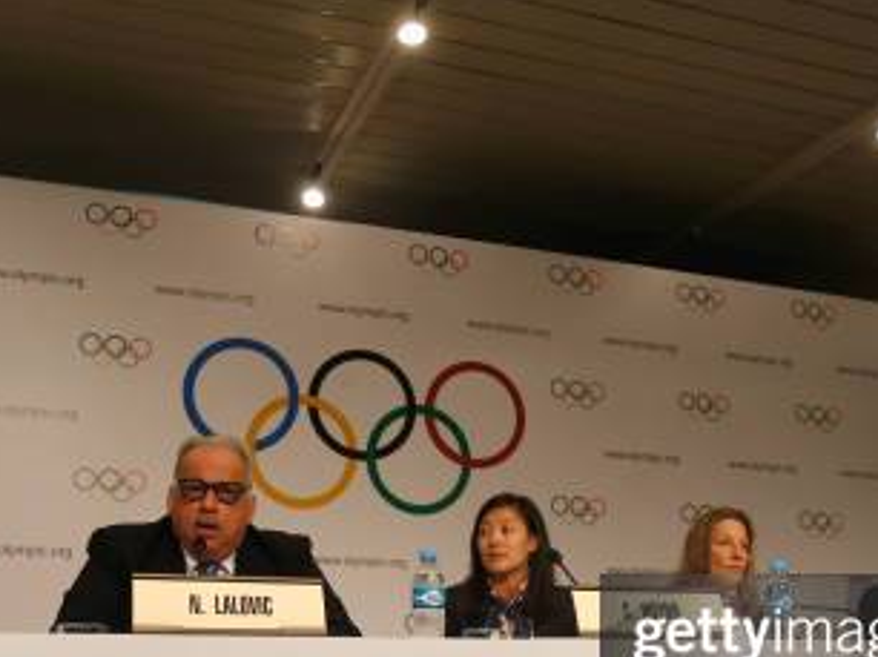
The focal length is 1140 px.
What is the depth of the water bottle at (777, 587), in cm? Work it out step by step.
Edge pixels: (774, 557), (782, 617)
Physical span ≈ 11.5 cm
Apparent span = √((782 − 774)² + (617 − 557)²) = 61 px
Distance from the camera = focal length × physical span / apparent span = 1140 × 11.5 / 61 = 214.9 cm
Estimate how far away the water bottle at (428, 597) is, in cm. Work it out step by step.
Edge pixels: (428, 547), (424, 636)
Physical span ≈ 16.6 cm
Apparent span = √((428 − 424)² + (636 − 547)²) = 89 px
Distance from the camera = focal length × physical span / apparent span = 1140 × 16.6 / 89 = 212.6 cm
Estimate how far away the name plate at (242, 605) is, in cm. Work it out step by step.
Edge pixels: (131, 605), (326, 608)
Physical span ≈ 25.7 cm
Apparent span = √((326 − 131)² + (608 − 605)²) = 195 px
Distance from the camera = focal length × physical span / apparent span = 1140 × 25.7 / 195 = 150.2 cm
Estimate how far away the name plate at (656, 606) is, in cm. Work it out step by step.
Edge pixels: (574, 607), (722, 607)
Physical span ≈ 22.0 cm
Apparent span = 722 − 574 = 148 px
Distance from the camera = focal length × physical span / apparent span = 1140 × 22.0 / 148 = 169.5 cm
